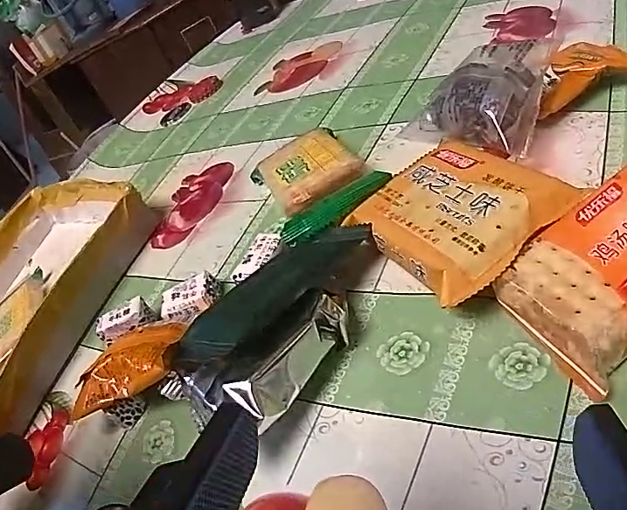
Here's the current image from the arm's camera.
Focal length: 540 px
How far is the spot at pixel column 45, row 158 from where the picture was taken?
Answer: I'd say 96.9in.
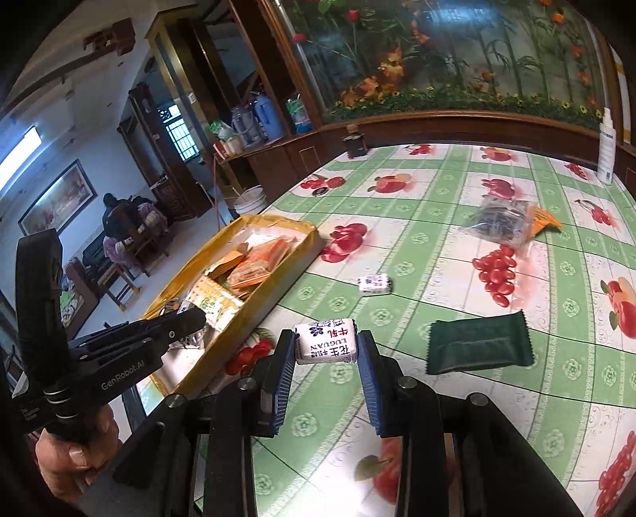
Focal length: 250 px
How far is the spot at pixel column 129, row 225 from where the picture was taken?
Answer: I'd say 89.6in.
